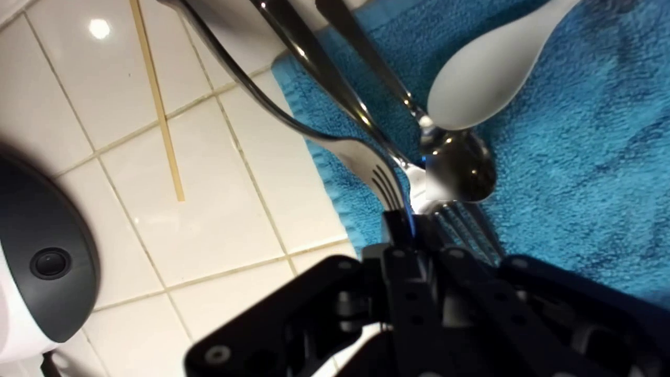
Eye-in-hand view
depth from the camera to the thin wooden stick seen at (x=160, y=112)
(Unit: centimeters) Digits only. 24.7
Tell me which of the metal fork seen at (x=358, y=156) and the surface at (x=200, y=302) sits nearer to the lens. metal fork seen at (x=358, y=156)
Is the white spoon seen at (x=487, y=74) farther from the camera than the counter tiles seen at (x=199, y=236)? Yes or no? no
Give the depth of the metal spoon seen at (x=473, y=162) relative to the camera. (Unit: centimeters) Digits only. 18.8
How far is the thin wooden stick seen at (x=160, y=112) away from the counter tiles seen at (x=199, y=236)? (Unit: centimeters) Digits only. 8.6
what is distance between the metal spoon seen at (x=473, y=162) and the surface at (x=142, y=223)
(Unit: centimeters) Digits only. 23.2
